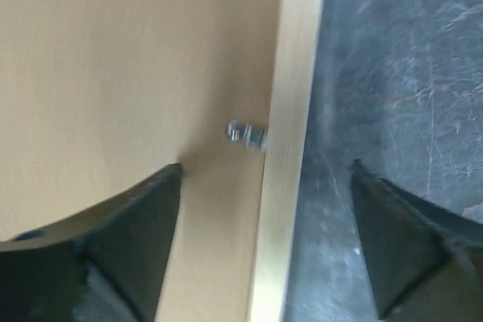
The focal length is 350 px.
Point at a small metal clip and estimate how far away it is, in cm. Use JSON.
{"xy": [244, 134], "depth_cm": 15.1}
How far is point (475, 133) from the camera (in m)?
0.156
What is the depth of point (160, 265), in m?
0.118
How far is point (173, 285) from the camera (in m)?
0.170
